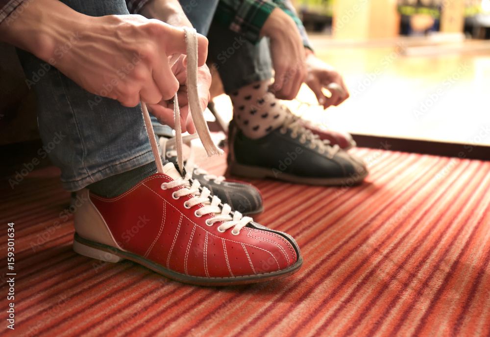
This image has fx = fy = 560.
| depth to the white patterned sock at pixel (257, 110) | 101.5 cm. |
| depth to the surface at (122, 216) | 69.2 cm. |
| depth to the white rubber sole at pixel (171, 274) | 68.0 cm. |
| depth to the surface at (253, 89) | 100.6 cm. |
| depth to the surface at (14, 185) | 99.9 cm. |
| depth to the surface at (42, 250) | 75.4 cm. |
